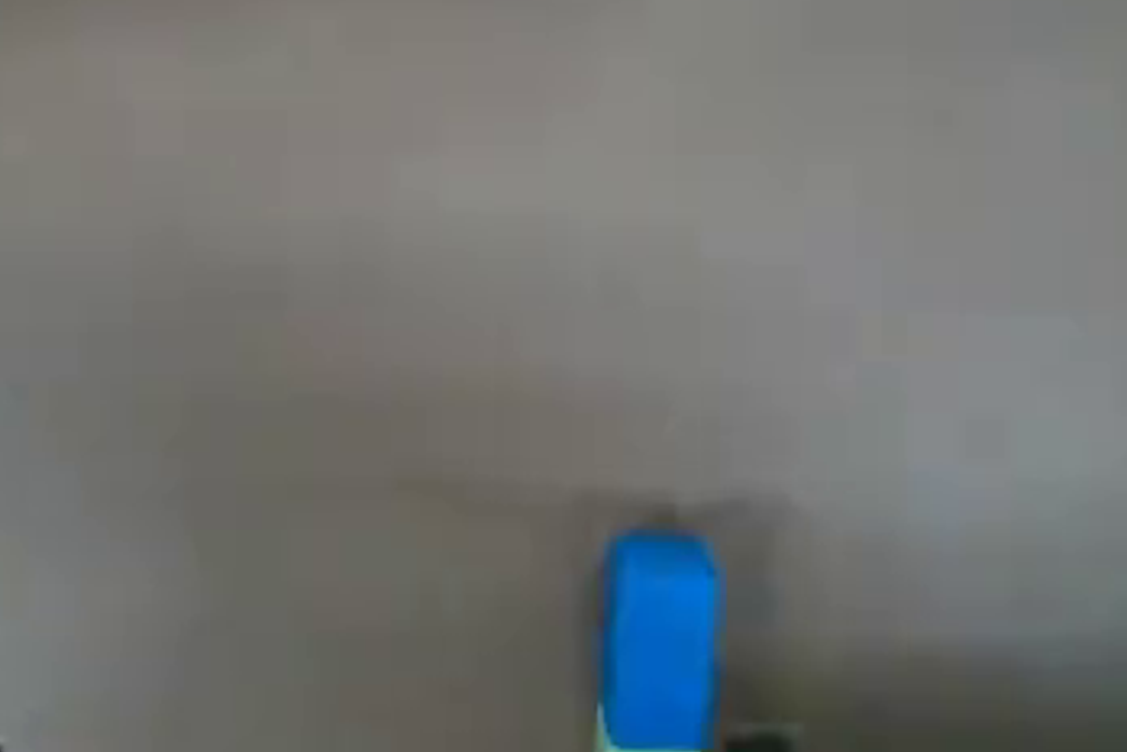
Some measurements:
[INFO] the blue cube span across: 2 cm
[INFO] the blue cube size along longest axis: 4 cm
